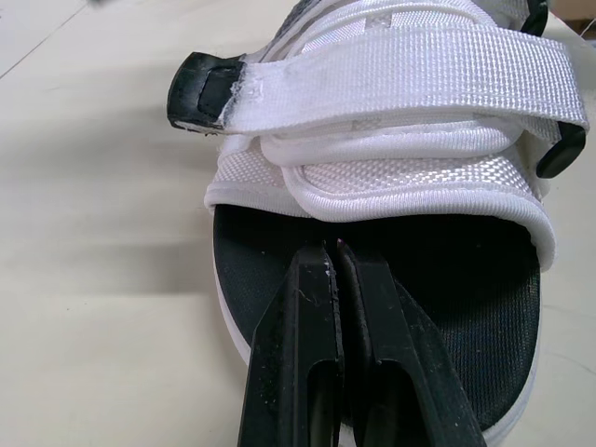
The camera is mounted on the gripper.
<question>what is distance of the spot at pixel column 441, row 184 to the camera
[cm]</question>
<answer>8.2 centimeters</answer>
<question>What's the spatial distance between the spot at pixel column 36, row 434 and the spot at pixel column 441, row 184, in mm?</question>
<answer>122 millimeters</answer>
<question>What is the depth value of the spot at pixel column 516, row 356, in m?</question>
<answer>0.087 meters</answer>
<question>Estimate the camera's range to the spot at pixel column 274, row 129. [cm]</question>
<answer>9.3 centimeters</answer>
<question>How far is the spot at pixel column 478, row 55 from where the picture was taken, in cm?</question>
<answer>8.6 centimeters</answer>
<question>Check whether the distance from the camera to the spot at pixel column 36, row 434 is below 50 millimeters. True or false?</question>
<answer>false</answer>
